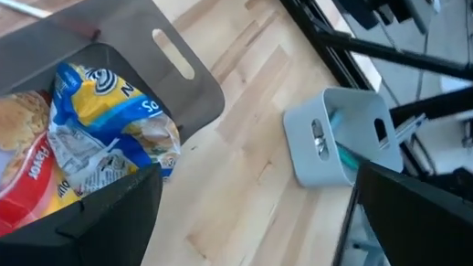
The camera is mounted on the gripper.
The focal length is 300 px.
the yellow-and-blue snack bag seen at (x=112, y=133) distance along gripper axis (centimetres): 7.7
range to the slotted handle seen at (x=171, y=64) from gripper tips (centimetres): 21.4
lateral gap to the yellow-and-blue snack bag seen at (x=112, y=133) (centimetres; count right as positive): -8.7
